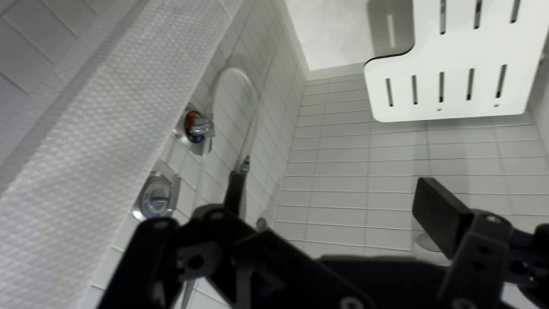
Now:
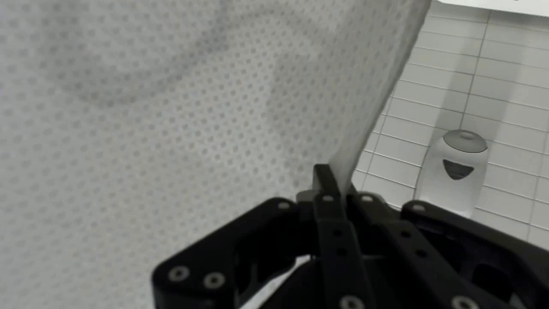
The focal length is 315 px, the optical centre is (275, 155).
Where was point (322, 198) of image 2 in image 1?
on the gripper
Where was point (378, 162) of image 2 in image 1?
hidden
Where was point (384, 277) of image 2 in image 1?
on the gripper
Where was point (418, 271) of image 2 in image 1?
on the gripper
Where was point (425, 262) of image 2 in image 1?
on the gripper
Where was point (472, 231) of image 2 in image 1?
on the gripper
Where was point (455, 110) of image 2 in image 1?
hidden
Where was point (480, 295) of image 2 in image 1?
on the gripper
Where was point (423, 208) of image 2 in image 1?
on the gripper
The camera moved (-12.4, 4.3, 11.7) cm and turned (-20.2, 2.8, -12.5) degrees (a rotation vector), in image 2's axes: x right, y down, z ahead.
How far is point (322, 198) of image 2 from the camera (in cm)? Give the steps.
In image 1: it moves with the camera, so can't triangulate
Depth ~ 12.8 cm
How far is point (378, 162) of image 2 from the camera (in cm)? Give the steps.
In image 1: hidden, so can't triangulate
Depth ~ 95.6 cm
